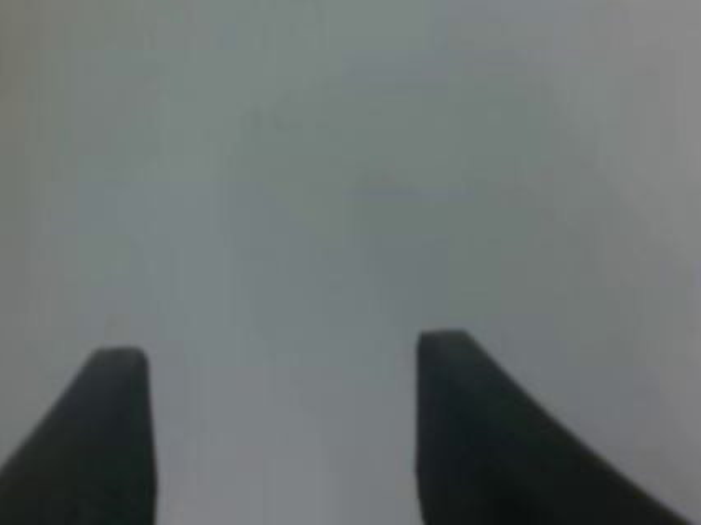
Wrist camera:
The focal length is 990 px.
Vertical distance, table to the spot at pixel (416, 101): 0.0 centimeters
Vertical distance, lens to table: 36.9 centimeters
